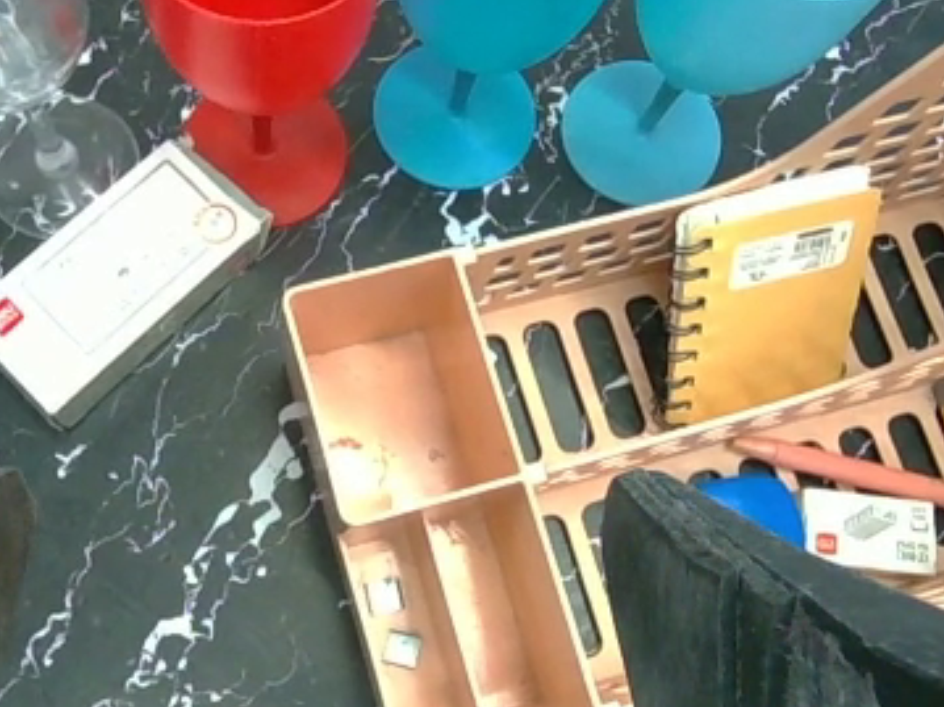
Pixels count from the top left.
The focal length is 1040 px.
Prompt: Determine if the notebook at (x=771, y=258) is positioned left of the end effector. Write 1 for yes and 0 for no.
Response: 0

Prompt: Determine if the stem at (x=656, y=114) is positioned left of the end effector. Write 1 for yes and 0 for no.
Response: 0

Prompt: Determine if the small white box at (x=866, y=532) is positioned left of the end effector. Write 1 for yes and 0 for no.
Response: 0

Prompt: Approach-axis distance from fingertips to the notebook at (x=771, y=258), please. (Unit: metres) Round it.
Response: 0.19

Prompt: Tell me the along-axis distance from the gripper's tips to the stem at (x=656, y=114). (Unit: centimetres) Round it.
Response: 29

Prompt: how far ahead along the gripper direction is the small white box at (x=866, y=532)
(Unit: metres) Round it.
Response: 0.13

